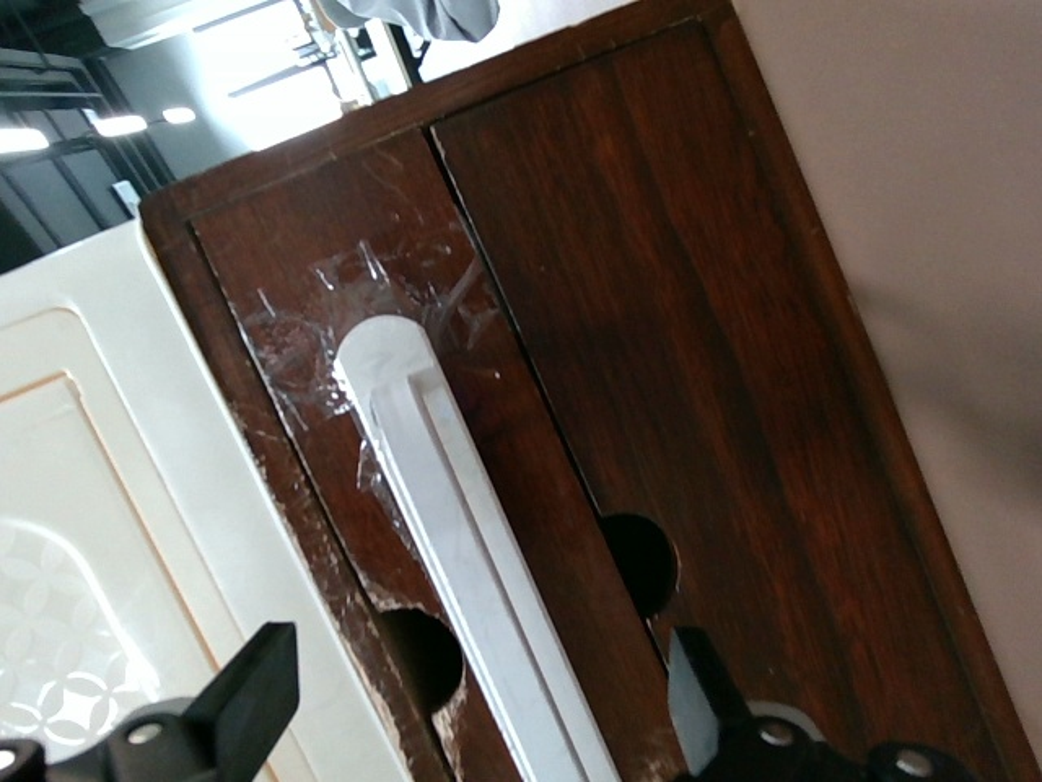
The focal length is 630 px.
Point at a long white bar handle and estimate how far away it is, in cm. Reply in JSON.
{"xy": [440, 491], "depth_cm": 17.8}
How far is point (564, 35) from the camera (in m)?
0.213
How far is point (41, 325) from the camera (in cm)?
19.7
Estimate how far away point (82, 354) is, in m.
0.198
